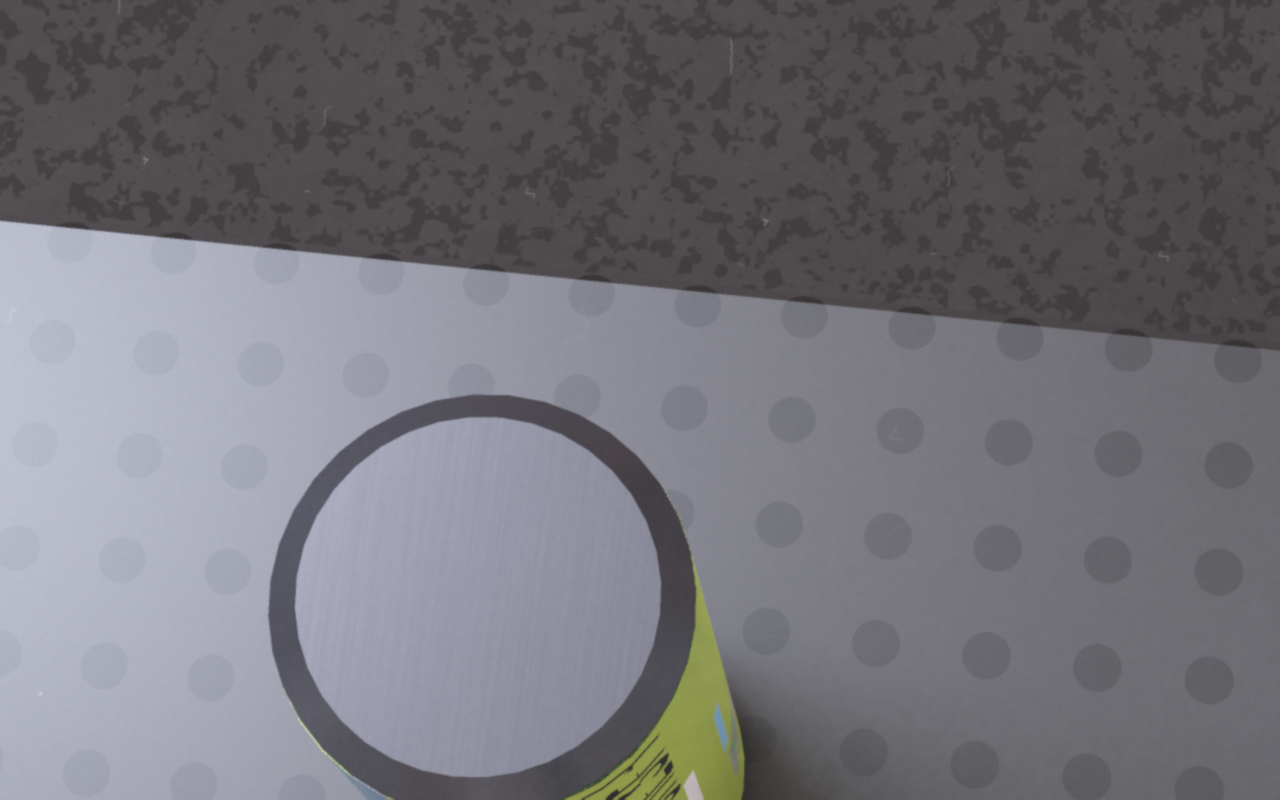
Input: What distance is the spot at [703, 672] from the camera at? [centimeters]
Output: Approximately 47.7 centimeters
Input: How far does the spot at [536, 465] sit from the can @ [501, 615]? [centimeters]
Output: Approximately 1.9 centimeters
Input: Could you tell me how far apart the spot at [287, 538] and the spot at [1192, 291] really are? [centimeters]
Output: Approximately 83.6 centimeters
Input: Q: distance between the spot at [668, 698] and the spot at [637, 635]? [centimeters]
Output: Approximately 0.9 centimeters
